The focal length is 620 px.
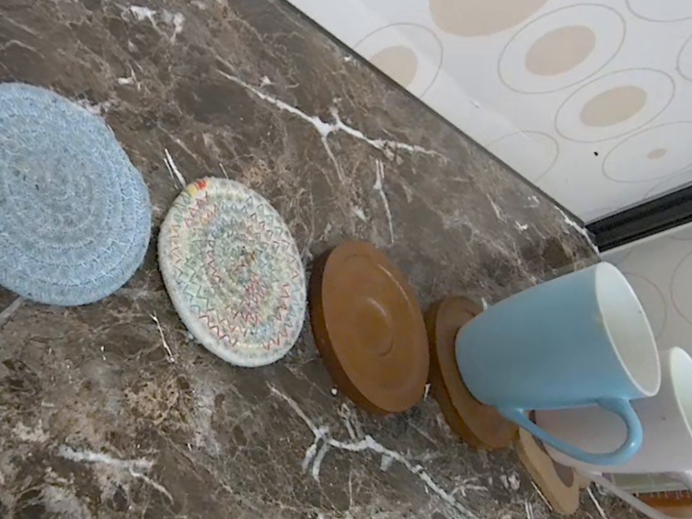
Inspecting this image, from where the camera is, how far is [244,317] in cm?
33.8

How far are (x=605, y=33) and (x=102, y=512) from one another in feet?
1.950

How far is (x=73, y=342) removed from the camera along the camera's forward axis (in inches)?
10.11

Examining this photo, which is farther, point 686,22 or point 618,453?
point 686,22

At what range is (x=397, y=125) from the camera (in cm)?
57.2

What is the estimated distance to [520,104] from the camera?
0.713 metres

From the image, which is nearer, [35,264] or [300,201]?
[35,264]

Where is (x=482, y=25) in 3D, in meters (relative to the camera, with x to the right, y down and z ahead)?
(0.112, -0.197, 0.615)

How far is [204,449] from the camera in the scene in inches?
11.70

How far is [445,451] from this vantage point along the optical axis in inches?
18.15

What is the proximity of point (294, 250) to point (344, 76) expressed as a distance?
19.8 centimetres

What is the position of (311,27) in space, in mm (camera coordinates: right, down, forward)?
(-33, -176, 516)

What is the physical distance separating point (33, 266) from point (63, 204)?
0.035m

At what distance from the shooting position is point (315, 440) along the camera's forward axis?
361 millimetres

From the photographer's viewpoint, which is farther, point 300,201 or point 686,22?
point 686,22

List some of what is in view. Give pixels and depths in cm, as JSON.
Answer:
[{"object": "brown paw-shaped coaster", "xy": [553, 485], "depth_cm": 55.2}, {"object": "bare brown wooden rimmed disc", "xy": [366, 328], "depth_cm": 42.3}]

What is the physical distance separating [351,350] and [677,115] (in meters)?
0.525

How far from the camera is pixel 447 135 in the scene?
0.646 m
